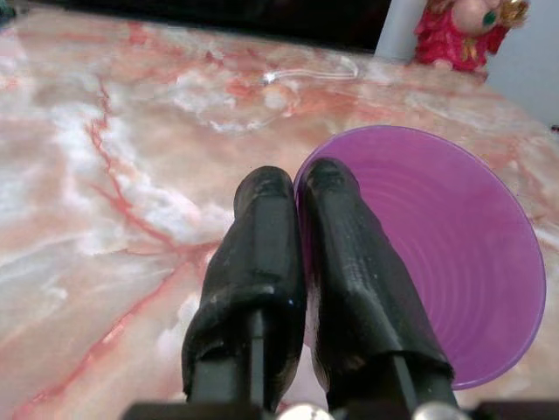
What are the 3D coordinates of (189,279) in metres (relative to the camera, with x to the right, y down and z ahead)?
(-0.061, 0.051, 0.248)

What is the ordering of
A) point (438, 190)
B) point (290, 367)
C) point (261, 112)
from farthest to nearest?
point (261, 112) > point (438, 190) > point (290, 367)

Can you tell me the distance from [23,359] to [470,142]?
0.57 m

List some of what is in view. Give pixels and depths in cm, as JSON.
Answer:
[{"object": "purple plastic cup", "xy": [437, 253], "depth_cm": 12.8}]

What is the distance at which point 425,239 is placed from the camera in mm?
129

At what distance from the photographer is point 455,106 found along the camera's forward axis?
25.05 inches

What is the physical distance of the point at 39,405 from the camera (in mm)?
176

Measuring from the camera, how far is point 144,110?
41.6cm

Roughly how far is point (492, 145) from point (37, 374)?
1.955 ft

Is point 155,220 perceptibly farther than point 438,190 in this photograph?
Yes

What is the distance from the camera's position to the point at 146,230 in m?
0.28

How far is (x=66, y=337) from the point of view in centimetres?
20.3

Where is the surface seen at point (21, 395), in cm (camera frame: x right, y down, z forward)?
(-12.7, 9.5, 17.8)

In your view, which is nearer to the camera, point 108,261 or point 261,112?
point 108,261

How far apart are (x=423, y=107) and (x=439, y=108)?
3.7cm

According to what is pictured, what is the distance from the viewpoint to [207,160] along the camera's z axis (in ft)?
1.18

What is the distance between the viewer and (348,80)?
2.063 ft

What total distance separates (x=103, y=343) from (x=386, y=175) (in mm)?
183
